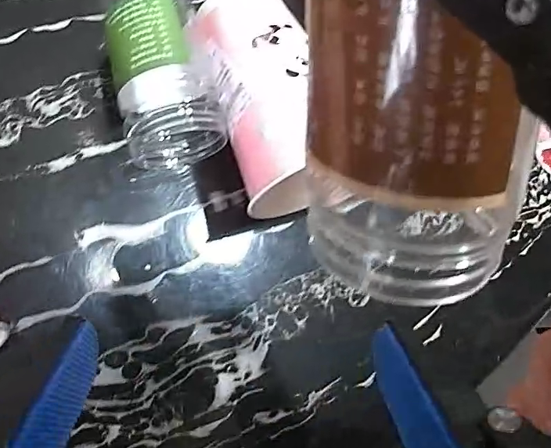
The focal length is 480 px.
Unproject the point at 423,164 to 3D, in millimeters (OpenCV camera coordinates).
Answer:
(30, -12, 92)

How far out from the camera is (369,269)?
0.108 m

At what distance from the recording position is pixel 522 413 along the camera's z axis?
0.140 metres

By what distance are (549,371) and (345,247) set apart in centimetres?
8.7

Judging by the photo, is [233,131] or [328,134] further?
[233,131]

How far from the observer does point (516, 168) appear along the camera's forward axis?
0.094m

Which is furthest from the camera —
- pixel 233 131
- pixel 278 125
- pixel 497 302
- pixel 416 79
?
pixel 497 302

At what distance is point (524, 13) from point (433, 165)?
3.9 centimetres

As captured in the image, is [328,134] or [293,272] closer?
[328,134]

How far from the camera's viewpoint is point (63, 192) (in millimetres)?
264

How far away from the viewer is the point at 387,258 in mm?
105

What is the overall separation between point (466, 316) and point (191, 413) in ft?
0.736

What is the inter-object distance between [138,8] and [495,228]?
0.235 metres

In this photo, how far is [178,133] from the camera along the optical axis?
25.3 centimetres

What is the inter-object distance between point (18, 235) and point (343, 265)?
0.210m

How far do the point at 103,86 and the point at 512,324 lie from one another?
1.232ft

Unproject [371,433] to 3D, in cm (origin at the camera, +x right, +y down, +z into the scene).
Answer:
(6.7, 14.2, 30.1)

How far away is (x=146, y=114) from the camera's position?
0.807 ft

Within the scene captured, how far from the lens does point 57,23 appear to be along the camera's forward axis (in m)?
0.288

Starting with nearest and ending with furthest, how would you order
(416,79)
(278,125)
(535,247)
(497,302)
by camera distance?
(416,79)
(278,125)
(497,302)
(535,247)

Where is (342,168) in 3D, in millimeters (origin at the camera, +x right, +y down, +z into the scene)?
(14, -12, 101)

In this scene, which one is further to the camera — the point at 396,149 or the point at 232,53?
the point at 232,53

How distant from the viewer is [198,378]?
26.8cm
